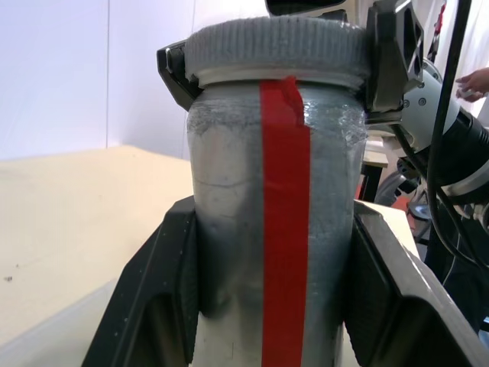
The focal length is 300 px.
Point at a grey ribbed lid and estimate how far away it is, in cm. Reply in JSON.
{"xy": [311, 49], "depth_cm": 6.0}
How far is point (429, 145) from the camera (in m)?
0.228
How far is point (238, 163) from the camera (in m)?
0.064
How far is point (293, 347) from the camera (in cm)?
6.8
